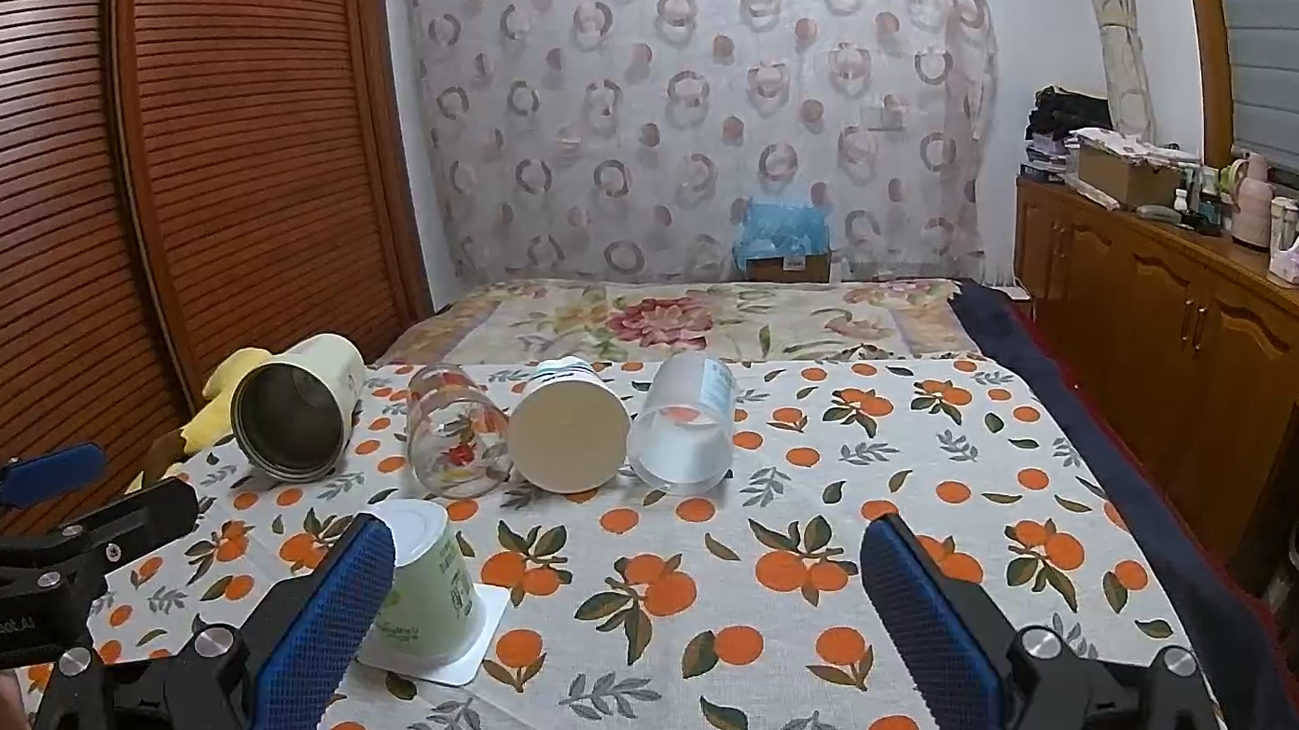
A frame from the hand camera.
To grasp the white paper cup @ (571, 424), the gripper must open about 2.7 in.
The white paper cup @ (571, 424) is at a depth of 12.7 in.
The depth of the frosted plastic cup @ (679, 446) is 12.3 in.
